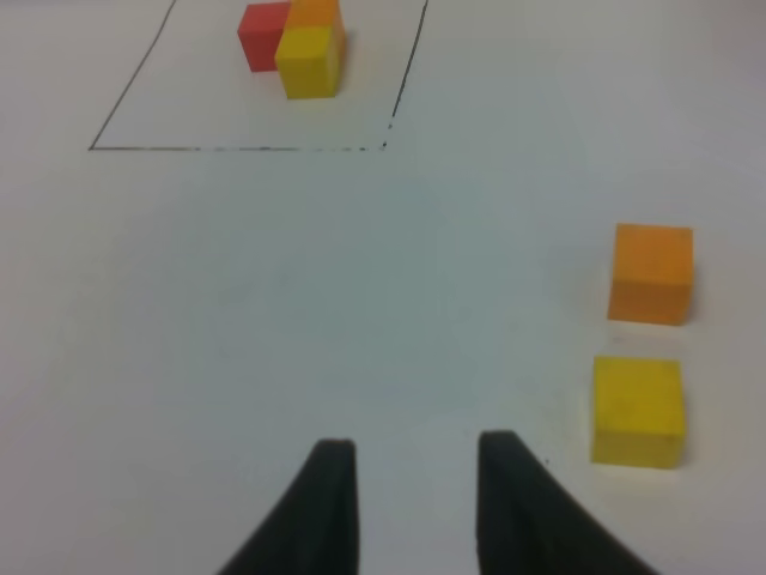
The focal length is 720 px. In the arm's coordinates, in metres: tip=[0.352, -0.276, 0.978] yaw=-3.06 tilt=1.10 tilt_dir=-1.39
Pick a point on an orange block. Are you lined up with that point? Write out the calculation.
Orange block: at (652, 273)
Where the gripper would land, going straight down: below the image
Offset right in the image ≈ 0.106 m
Offset up in the image ≈ 0.205 m
Image right, in the arm's axes = (cos(yaw), sin(yaw)) = (cos(-3.06), sin(-3.06)) = (-0.997, -0.082)
Image up, in the arm's axes = (-sin(yaw), cos(yaw)) = (0.082, -0.997)
Move = offset right × image right + offset up × image up = 0.106 × (-0.997, -0.082) + 0.205 × (0.082, -0.997) = (-0.089, -0.213) m
Target = tip + move = (0.352, -0.276) + (-0.089, -0.213) = (0.263, -0.489) m
Length of the move = √((-0.089)² + (-0.213)²) = 0.231 m
Lined up (within 0.02 m)? 0.231 ≥ 0.02, so no
